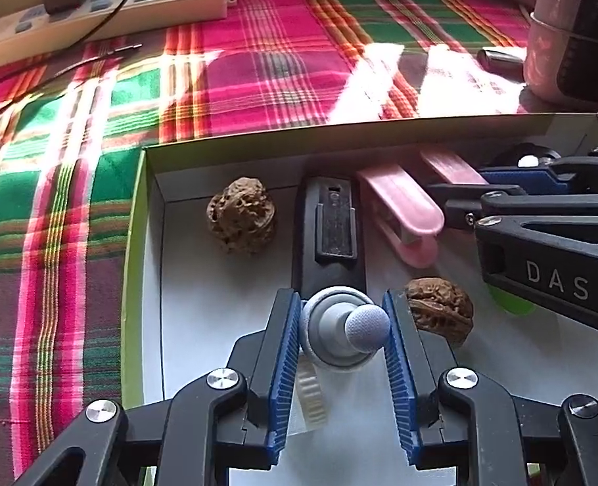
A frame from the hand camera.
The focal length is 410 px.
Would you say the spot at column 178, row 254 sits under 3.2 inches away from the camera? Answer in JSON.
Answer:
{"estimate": false}
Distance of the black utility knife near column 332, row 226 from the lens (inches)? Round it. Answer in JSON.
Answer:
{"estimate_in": 6}
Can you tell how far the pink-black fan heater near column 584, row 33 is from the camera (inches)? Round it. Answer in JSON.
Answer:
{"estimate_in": 7}
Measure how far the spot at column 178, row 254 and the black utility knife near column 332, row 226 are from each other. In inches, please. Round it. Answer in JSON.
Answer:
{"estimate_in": 3}
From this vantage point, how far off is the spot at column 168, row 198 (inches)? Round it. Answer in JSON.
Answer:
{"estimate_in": 7}
